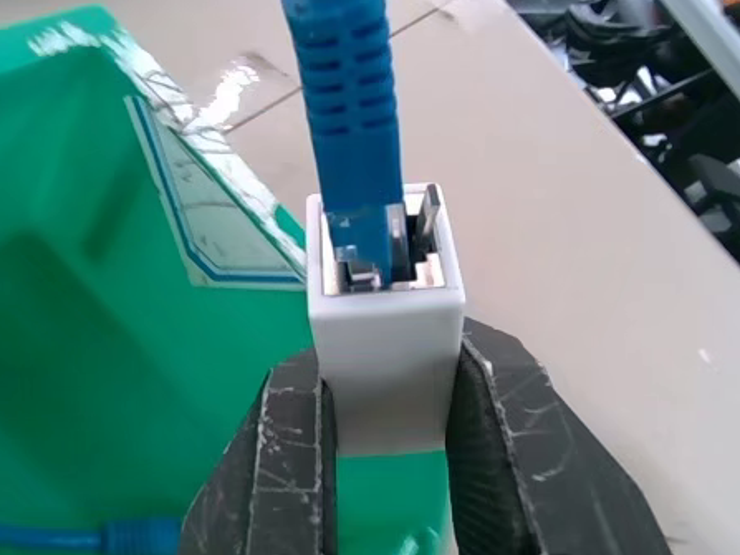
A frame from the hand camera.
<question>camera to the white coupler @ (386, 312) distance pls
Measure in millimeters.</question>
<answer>78</answer>
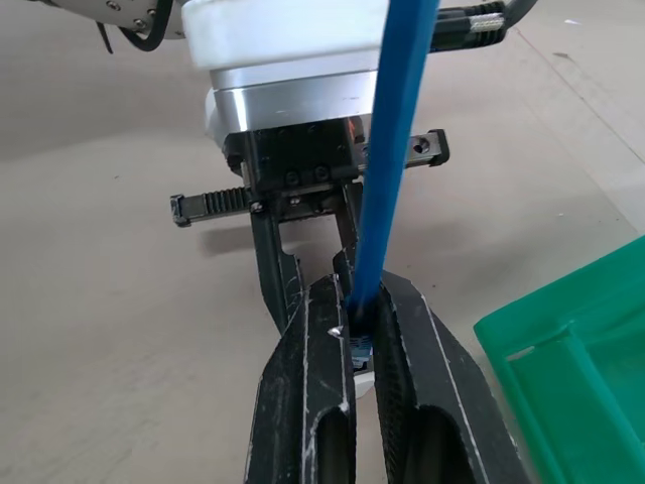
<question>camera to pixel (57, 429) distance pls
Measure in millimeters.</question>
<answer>134</answer>
